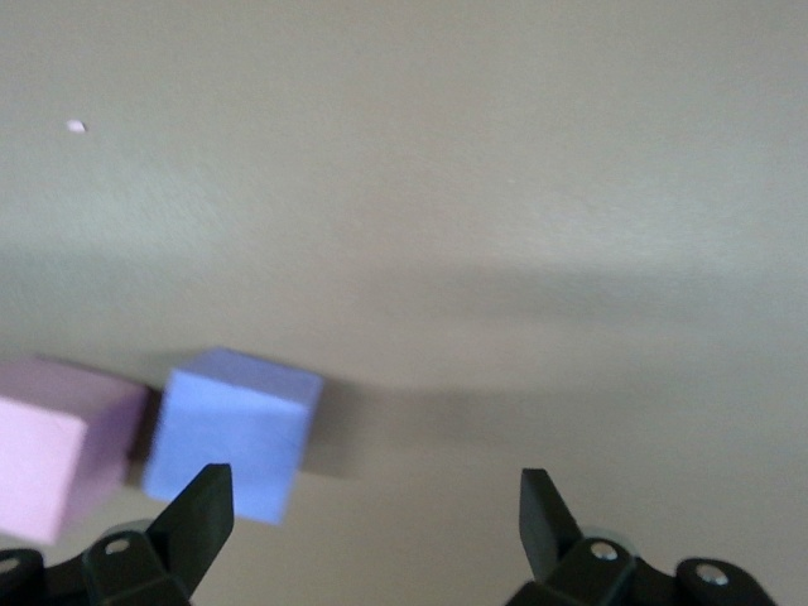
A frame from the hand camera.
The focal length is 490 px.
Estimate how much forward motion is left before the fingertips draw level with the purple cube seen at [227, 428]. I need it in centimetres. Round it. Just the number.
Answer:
6
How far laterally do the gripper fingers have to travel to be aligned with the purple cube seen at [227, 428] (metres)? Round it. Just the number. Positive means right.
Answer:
-0.07
